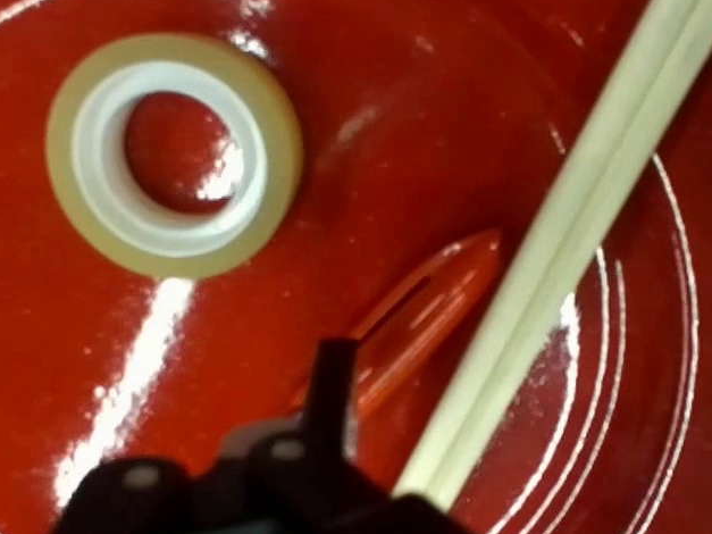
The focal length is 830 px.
the pale chopsticks located at (595, 182) depth	14.5 cm
true distance the spot at pixel (336, 349) to the pale chopsticks located at (595, 182)	5.5 cm
the spot at pixel (170, 117)–the spot at pixel (119, 18) distance	1.9 cm
the spot at pixel (509, 274) distance from viewpoint	15.5 cm
the spot at pixel (509, 274) ↔ the spot at pixel (336, 132) distance	4.2 cm
depth at the spot at pixel (119, 18)	15.5 cm
Distance (the spot at pixel (613, 138), the spot at pixel (89, 158))	9.4 cm
